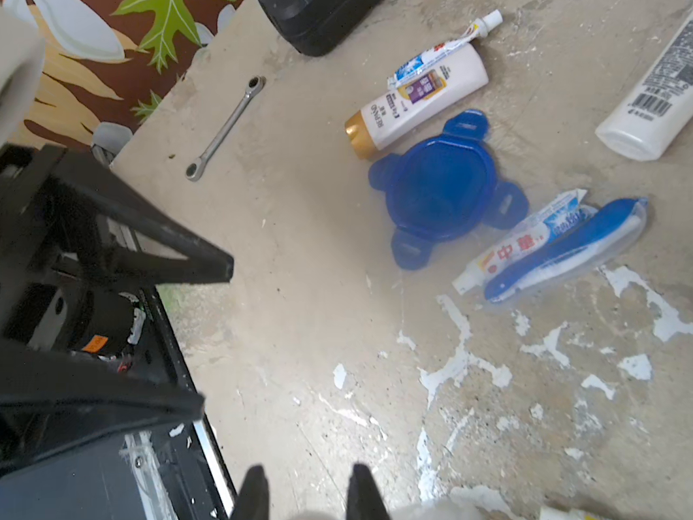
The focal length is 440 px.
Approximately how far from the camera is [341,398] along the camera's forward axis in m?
0.348

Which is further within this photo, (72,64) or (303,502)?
(72,64)

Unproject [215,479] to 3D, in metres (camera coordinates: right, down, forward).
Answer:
(-0.114, 0.174, 0.375)

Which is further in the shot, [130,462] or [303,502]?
[130,462]

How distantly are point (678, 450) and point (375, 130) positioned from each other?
0.277 metres

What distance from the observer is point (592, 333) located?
0.290 metres

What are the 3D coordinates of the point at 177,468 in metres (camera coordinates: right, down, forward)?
(-0.155, 0.176, 0.394)

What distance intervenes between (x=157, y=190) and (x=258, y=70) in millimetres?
185

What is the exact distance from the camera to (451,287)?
33.7cm

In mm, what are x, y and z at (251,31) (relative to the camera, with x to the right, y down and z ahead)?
(-122, -268, 533)

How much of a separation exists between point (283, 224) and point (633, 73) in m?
0.292

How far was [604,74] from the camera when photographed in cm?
33.2

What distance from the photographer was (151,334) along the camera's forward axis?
0.447 m

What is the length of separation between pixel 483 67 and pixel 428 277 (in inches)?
6.33

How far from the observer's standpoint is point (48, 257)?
17.5cm

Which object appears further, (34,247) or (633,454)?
(633,454)

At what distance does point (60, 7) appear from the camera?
1.617 feet

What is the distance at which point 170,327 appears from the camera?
454 mm

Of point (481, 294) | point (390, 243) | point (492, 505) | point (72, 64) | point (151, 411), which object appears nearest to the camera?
point (151, 411)

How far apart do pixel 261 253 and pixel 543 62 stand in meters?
0.281

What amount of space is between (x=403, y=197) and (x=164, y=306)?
0.279 m

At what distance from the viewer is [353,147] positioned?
389 millimetres

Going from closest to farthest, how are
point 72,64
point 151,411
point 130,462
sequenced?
point 151,411 → point 130,462 → point 72,64
